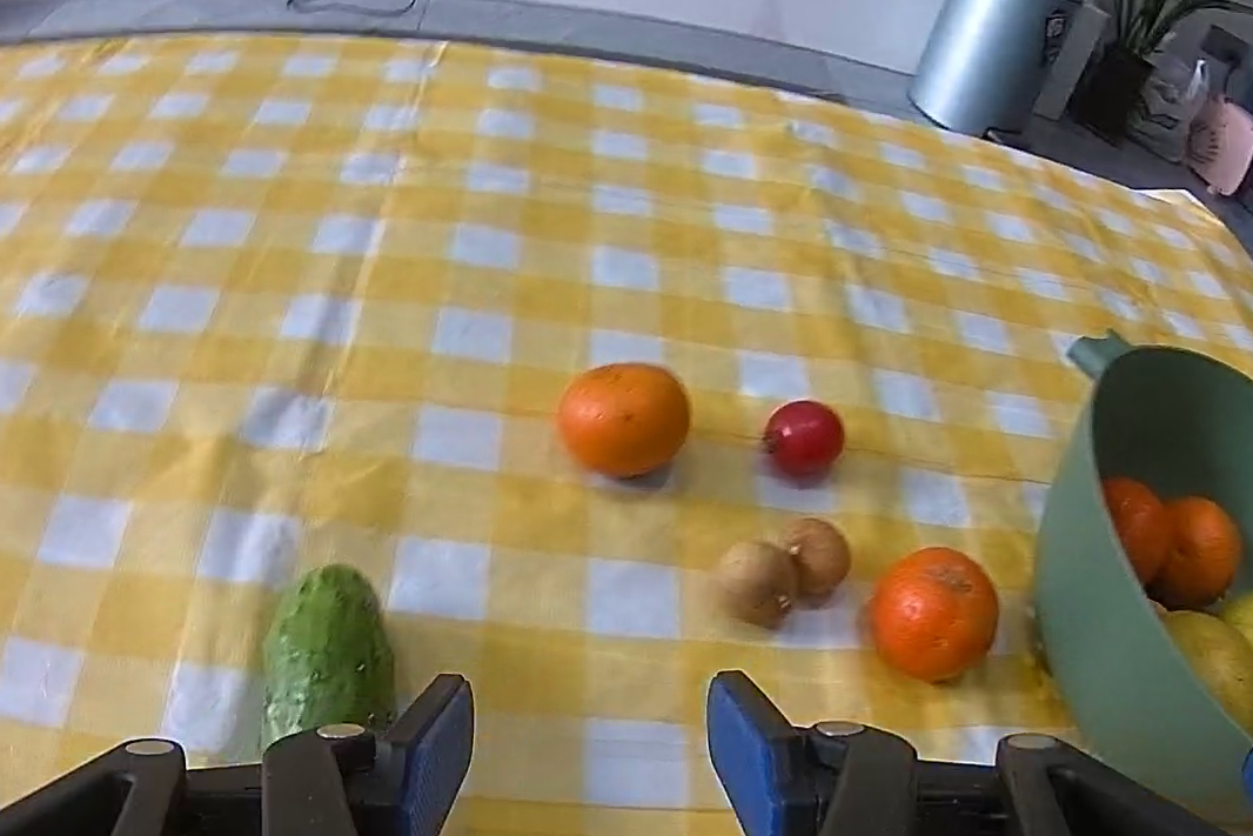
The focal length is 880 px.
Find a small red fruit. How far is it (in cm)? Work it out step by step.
Location: (803, 439)
Endpoints: (774, 467), (832, 409)
Size in the image = sqrt((832 - 774)**2 + (467 - 409)**2) = 82 px
Real size ~ 3.1 cm
Distance = focal length * real size / size in the image = 880 * 3.1 / 82 = 33.3 cm
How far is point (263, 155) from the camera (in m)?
0.404
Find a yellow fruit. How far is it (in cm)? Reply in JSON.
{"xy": [1233, 673], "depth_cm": 22.5}
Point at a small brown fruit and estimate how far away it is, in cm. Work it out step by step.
Location: (757, 582)
Endpoints: (716, 568), (795, 595)
Size in the image = sqrt((795 - 716)**2 + (595 - 568)**2) = 83 px
Real size ~ 2.7 cm
Distance = focal length * real size / size in the image = 880 * 2.7 / 83 = 28.6 cm
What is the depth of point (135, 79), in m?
0.442
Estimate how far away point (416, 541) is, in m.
0.282
